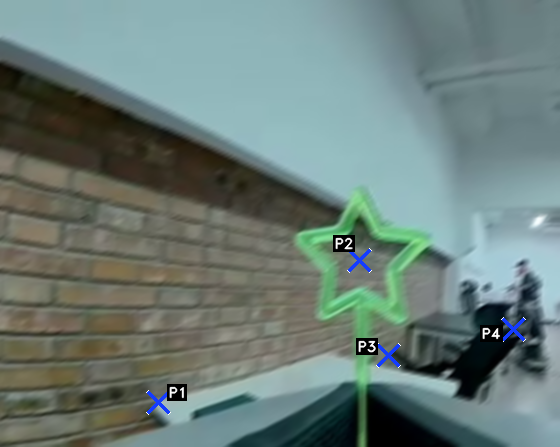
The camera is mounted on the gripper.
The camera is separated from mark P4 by 1.05 m.
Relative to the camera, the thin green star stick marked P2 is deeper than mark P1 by 0.80 m.
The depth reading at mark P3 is 1.74 m.
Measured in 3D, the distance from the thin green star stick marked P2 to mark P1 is 1.14 m.
